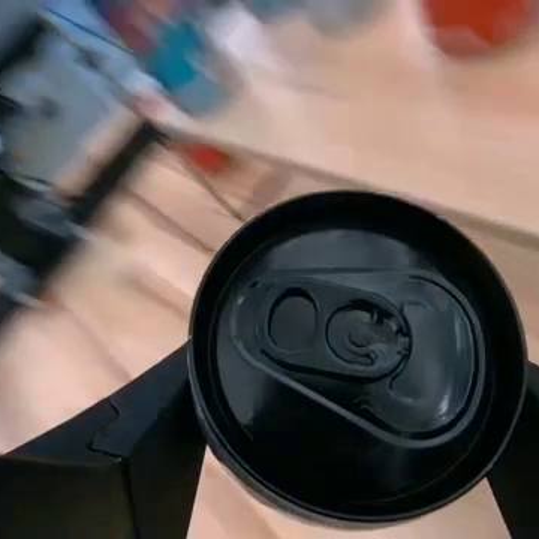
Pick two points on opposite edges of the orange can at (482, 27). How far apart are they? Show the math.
Physical size: about 4.2 cm
Edges: (431, 27), (524, 27)
Apparent size = 524 - 431 = 93 px
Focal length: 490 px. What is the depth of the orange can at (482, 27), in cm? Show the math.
Depth = focal length * physical size / apparent size = 490 * 4.2 / 93 = 22.1 cm
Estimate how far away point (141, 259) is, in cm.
54.8
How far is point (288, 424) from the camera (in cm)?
7.8
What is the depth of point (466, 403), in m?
0.081
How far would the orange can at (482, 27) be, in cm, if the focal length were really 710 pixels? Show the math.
Depth = focal length * physical size / apparent size = 710 * 4.2 / 93 = 32.1 cm
